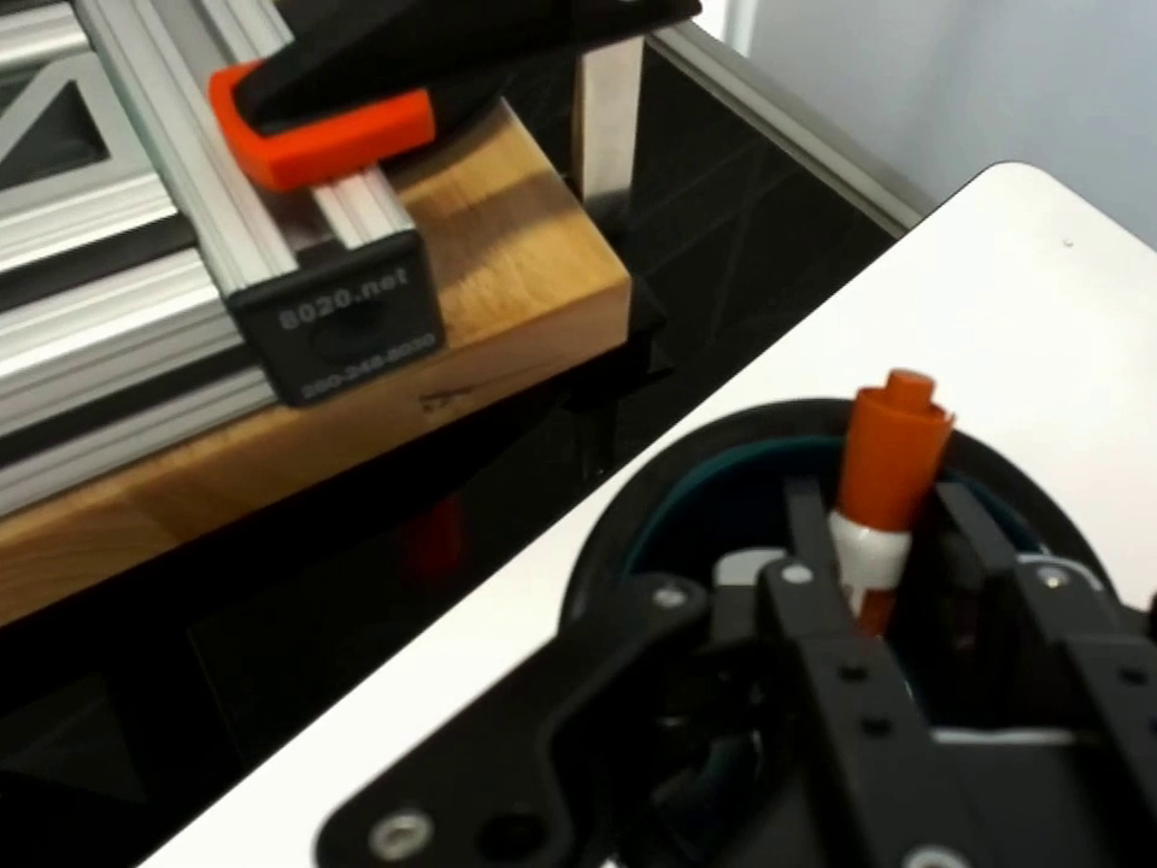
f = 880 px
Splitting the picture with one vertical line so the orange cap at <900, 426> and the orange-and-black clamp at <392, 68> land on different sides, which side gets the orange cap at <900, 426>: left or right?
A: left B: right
B
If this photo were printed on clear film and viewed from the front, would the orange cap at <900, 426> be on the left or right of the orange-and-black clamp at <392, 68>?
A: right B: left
A
